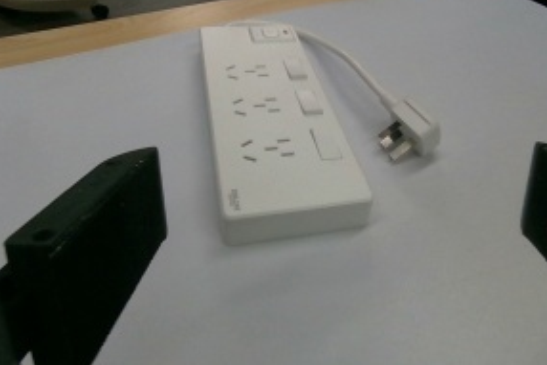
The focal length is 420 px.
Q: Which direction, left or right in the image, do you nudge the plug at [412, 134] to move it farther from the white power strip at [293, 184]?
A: right
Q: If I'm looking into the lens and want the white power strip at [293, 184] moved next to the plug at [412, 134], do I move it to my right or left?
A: left
